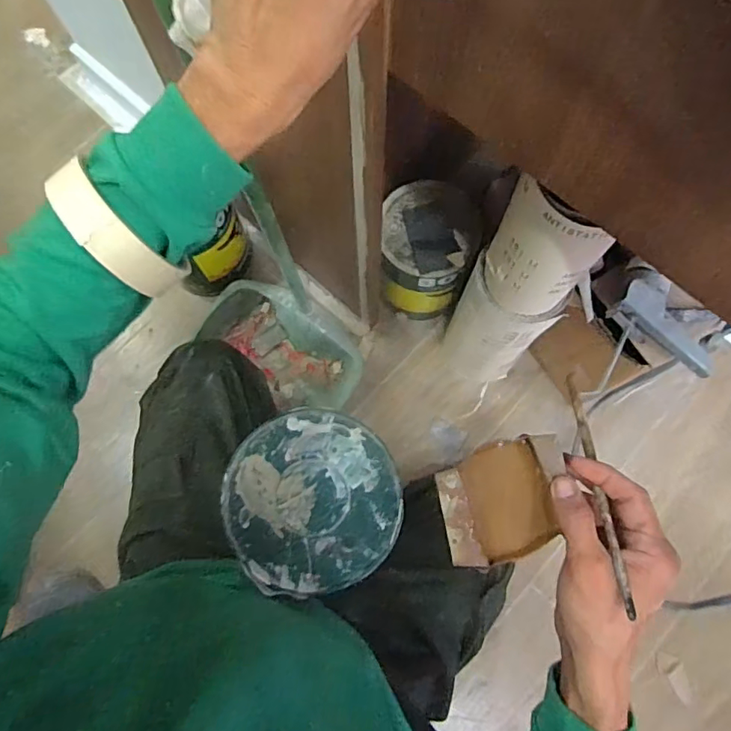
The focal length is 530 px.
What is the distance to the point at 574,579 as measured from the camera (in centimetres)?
34.1

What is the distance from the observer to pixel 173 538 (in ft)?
2.016

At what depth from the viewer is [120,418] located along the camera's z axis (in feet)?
3.095

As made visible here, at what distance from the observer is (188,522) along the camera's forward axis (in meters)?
0.627

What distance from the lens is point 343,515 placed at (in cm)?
50.2

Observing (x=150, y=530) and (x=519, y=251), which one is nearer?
(x=519, y=251)

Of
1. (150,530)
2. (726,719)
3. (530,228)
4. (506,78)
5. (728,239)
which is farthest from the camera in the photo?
(726,719)

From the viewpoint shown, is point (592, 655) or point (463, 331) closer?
point (592, 655)

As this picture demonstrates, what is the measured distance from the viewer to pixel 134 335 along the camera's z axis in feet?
3.134

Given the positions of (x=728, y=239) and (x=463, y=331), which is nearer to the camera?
(x=728, y=239)

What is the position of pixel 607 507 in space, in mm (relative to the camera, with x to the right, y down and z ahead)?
(166, 98, 365)

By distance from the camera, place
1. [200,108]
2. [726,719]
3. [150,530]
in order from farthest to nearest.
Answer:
1. [726,719]
2. [150,530]
3. [200,108]

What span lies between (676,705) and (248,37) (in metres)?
1.034

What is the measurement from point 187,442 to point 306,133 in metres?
0.504

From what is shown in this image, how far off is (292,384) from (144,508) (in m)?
0.367

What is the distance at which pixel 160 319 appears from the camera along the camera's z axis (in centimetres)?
97.7

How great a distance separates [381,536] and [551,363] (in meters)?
0.497

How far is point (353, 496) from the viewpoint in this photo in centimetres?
50.6

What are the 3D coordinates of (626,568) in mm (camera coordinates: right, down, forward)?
(171, 133, 348)

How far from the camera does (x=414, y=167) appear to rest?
0.771 m

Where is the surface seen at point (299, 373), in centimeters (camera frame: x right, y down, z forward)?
(-12.0, 1.5, 95.2)

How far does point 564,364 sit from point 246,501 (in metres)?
0.565

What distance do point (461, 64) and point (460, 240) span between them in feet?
1.393
